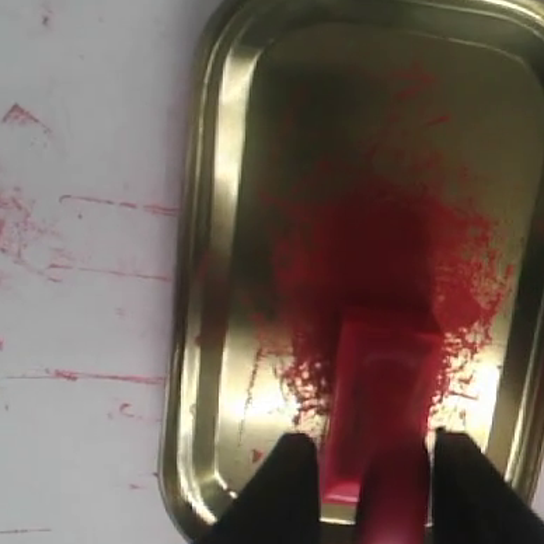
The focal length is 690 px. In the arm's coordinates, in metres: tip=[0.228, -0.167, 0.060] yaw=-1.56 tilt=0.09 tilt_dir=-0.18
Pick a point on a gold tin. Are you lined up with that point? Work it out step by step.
Gold tin: pixel (303, 73)
Spot straight below the gripper: (375, 482)
Error right in the picture ≈ -0.014 m
Error up in the picture ≈ 0.068 m
Picture right, in the arm's axes = (cos(yaw), sin(yaw)) = (cos(-1.56), sin(-1.56)) = (0.011, -1.000)
Picture up, in the arm's axes = (-sin(yaw), cos(yaw)) = (1.000, 0.011)
Move = error right · picture right + error up · picture up = -0.014 · (0.011, -1.000) + 0.068 · (1.000, 0.011) = (0.068, 0.015) m
Goal = tip + move = (0.228, -0.167) + (0.068, 0.015) = (0.296, -0.152) m
Length of the move = √(0.068² + 0.015²) = 0.070 m
Lined up (within 0.02 m)? 0.070 ≥ 0.02, so no
